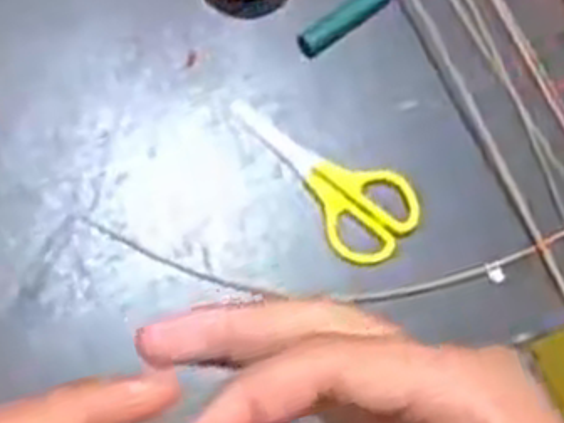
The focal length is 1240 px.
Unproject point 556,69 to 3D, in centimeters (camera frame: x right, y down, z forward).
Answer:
(15.5, -8.1, 73.1)

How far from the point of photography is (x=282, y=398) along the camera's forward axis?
32.3 centimetres

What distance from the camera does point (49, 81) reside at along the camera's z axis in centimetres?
70.8

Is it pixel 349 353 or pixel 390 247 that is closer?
pixel 349 353

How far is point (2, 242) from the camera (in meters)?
0.684

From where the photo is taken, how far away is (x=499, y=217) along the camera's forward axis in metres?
0.704

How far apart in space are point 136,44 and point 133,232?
0.112 m

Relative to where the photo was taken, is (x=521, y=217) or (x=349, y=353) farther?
(x=521, y=217)

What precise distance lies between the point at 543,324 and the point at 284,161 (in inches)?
6.54

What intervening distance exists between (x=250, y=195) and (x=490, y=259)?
0.136 metres

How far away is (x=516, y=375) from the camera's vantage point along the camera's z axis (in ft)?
1.072

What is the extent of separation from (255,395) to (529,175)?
16.60 inches

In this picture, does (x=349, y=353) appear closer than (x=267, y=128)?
Yes

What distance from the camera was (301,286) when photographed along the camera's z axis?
68.6 cm

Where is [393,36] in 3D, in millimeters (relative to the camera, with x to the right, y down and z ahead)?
(63, -100, 719)

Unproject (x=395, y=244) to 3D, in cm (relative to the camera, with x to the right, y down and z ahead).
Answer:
(6.2, 1.8, 69.3)

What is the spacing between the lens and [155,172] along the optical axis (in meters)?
0.697

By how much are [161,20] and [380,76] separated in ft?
0.423

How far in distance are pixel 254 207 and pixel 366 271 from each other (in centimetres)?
7.1

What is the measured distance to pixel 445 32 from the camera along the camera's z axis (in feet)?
2.363

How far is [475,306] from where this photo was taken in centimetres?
69.2
